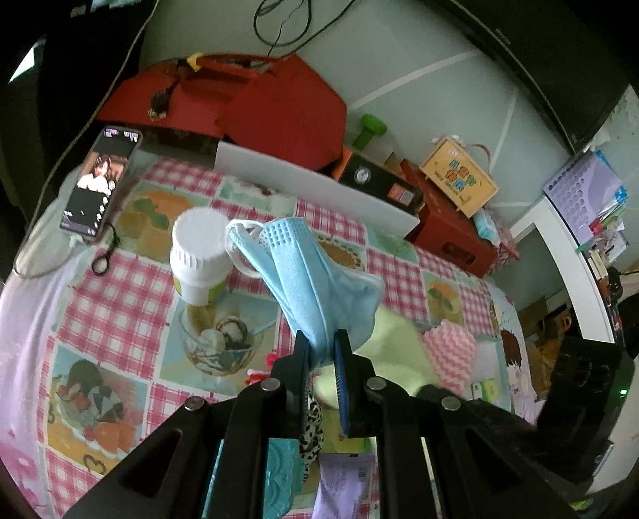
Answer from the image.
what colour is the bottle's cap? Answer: the bottle's cap is white.
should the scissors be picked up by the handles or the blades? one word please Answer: handles
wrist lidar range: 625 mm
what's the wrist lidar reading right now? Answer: it reads 625 mm
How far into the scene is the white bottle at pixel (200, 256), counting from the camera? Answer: approx. 163 millimetres
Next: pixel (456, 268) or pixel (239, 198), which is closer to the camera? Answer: pixel (239, 198)
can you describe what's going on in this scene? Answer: a black gripper is reaching over a cluttered table with a pink checked, patchwork-style tablecloth. there's a face mask by the gripper's jaws, with a bottle, a plugged-in phone, scissors and some cloths around it. red bags and a few boxes sit along the back by the wall.
